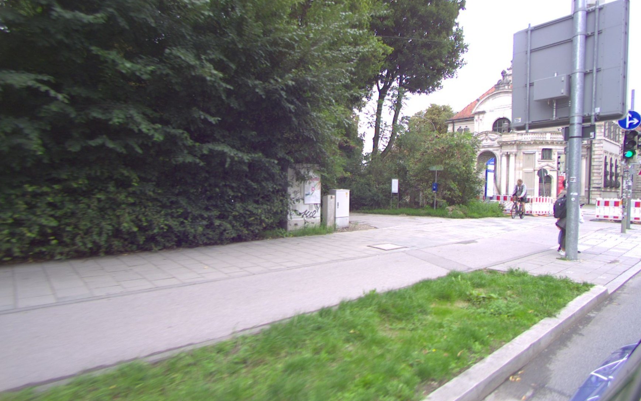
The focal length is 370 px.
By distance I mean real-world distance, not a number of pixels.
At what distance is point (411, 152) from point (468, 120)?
42.5 meters

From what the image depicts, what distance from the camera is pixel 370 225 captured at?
40.9 ft

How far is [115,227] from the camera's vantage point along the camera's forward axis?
20.9 ft

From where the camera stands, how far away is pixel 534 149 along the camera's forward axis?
143 ft

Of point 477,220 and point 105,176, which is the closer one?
point 105,176

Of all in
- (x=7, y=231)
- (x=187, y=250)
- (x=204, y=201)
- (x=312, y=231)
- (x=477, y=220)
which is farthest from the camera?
(x=477, y=220)

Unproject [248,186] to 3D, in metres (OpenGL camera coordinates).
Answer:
(-1.72, 0.32, -8.67)

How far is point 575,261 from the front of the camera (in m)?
7.52

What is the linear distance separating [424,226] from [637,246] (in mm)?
5458

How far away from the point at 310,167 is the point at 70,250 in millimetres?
5889

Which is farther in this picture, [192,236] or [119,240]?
[192,236]

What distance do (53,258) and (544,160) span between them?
48.5 metres

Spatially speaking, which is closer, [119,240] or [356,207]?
[119,240]

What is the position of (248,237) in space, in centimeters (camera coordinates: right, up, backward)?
(-171, -84, -864)

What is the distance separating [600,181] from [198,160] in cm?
5283

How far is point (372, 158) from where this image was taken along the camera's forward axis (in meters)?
21.3

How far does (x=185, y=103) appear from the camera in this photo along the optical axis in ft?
24.4

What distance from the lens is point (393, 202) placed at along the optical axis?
63.8ft

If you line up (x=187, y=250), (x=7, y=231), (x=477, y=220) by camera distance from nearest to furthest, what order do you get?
(x=7, y=231), (x=187, y=250), (x=477, y=220)

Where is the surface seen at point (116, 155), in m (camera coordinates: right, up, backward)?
(-3.80, 0.80, -6.66)

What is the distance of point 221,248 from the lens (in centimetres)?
736

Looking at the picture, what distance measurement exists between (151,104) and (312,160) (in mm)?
4322

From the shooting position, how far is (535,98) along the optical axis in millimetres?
8822
